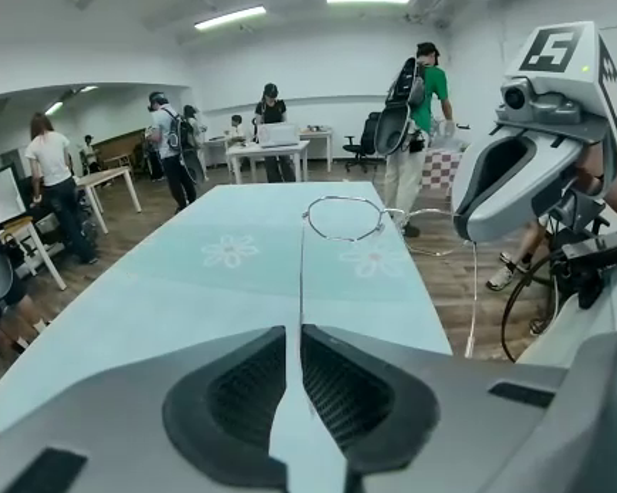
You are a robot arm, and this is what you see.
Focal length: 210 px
Who's closer to the camera, the surface at (199, 104) or the round rims seen at (346, 220)?
Answer:
the round rims seen at (346, 220)
Who's closer to the camera, the surface at (388, 67) or the surface at (195, 331)?
Answer:
the surface at (195, 331)
Who's closer to the camera, the surface at (457, 107) or the surface at (428, 176)?
Answer:
the surface at (428, 176)
Who's closer to the camera, the surface at (147, 257) or the surface at (304, 46)?
Answer:
the surface at (147, 257)
How far apart are the surface at (199, 104) and the round rims seen at (346, 220) in real space, point to point? Round it. Don't use digits.
Answer:
five hundred forty-five centimetres
